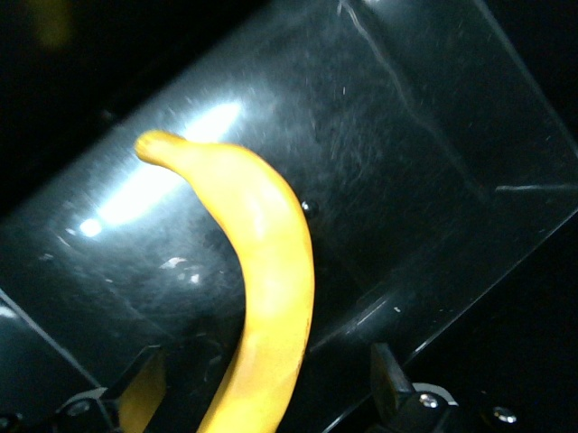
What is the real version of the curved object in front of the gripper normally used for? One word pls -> Eating
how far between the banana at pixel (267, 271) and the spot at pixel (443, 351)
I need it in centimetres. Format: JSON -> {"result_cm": 11.8}
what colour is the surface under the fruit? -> It's black.
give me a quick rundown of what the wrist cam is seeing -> A curved fruit-shaped object lies on a dark, shiny, scuffed surface, with its lower end running out of the bottom of the frame. Bright light reflects off the surface at the left, and dark gripper parts show at the bottom on both sides.
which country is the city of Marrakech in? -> Morocco
